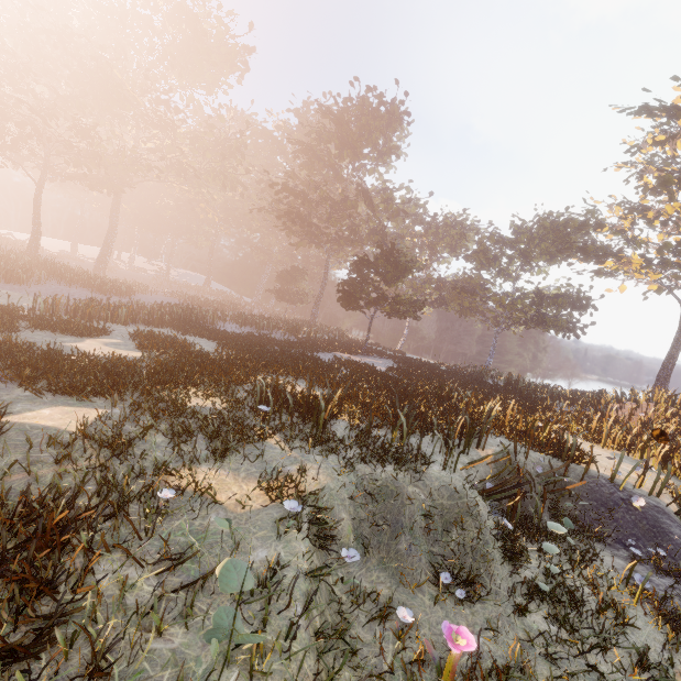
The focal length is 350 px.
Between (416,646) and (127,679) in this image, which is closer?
(127,679)

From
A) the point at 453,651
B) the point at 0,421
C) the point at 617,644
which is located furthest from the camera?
the point at 0,421

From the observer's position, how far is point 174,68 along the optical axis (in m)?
40.3

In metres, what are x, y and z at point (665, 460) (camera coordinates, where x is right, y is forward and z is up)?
(11.61, 12.74, -4.27)

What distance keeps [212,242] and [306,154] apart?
110 feet

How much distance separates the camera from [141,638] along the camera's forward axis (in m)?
2.86

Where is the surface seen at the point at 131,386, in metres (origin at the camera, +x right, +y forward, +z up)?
(-5.11, 8.57, -1.12)

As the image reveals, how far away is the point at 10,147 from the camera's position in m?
30.9

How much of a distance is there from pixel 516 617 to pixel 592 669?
988mm

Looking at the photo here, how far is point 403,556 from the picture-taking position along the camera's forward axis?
6089 millimetres

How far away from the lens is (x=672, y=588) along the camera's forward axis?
680 centimetres

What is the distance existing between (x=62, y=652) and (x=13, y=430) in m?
4.56

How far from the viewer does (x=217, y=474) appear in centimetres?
575

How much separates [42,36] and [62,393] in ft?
159

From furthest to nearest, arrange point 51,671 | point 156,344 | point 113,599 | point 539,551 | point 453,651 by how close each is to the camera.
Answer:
point 156,344 > point 539,551 > point 453,651 > point 113,599 > point 51,671

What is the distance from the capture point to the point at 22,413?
641cm

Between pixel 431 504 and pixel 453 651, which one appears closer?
pixel 453 651

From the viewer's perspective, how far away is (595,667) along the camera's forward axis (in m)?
4.84

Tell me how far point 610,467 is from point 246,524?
1215 cm

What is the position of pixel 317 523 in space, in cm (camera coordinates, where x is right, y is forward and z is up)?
(-34, 514, -265)

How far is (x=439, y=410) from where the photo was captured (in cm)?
1349

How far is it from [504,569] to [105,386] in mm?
8884

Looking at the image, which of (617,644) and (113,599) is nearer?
(113,599)
